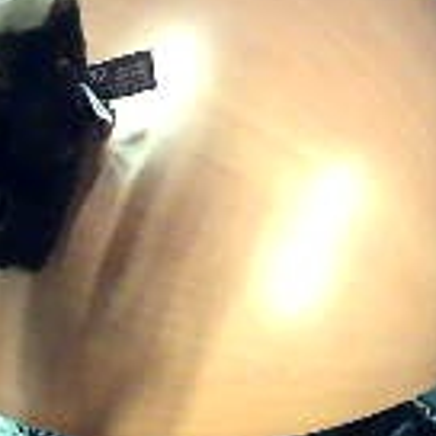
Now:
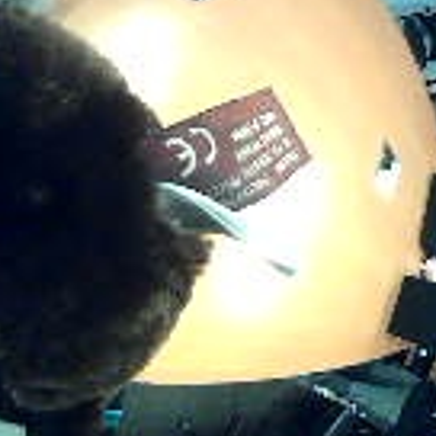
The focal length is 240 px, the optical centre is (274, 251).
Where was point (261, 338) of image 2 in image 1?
[347, 380]
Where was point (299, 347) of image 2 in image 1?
[381, 384]
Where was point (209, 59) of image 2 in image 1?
[295, 36]
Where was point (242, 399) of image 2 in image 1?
hidden
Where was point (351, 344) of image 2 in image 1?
[425, 372]
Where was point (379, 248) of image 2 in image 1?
out of view
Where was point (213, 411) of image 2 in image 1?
hidden
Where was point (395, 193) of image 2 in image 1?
out of view
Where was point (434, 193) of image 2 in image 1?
out of view
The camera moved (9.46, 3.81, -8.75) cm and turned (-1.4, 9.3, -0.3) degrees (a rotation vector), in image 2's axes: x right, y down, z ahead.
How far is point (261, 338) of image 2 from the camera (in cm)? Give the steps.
Same point in image 1: (347, 380)
Lens distortion: too large to triangulate
Depth by eye ~ 50.4 cm
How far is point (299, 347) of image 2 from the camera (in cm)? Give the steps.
Same point in image 1: (381, 384)
Lens distortion: too large to triangulate
Depth by eye ~ 60.0 cm
